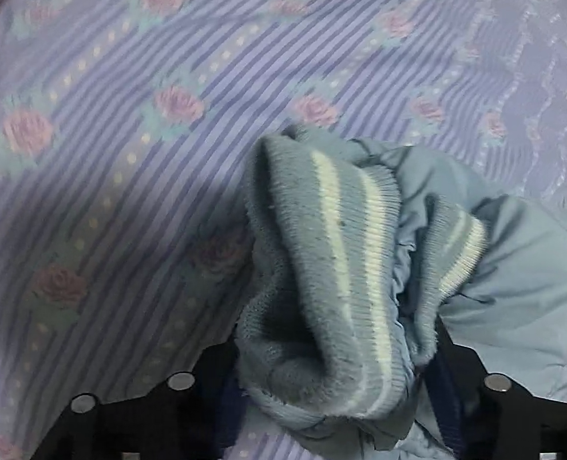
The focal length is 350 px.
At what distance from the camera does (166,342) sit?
0.126m

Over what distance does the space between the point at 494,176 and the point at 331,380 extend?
0.641 feet

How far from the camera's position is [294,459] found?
5.40 inches

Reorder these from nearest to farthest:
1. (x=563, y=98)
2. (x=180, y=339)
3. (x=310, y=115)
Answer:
(x=180, y=339) → (x=310, y=115) → (x=563, y=98)

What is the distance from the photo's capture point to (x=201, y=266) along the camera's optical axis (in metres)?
0.134

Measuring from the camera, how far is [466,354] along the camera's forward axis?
7.9 cm

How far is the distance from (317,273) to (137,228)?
83mm

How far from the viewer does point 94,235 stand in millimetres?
120

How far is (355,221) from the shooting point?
80 millimetres

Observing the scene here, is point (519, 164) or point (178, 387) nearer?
point (178, 387)

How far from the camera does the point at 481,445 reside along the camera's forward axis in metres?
0.057

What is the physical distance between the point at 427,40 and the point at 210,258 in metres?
0.190

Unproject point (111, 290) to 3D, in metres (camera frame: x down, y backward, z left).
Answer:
(0.022, -0.121, 0.066)

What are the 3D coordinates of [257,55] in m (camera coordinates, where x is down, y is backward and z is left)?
(-0.082, -0.151, 0.015)

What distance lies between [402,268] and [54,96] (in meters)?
0.148

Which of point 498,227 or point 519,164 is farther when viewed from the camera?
point 519,164

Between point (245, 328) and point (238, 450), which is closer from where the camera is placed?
point (245, 328)

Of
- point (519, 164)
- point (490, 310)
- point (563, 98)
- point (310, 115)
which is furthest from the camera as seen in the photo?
point (563, 98)

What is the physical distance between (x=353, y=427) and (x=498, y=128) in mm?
219

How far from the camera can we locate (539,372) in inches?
3.72

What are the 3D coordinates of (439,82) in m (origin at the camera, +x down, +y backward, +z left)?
(-0.093, -0.190, -0.094)

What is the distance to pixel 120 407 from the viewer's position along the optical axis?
7.2 centimetres

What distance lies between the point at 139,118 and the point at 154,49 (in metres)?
0.034
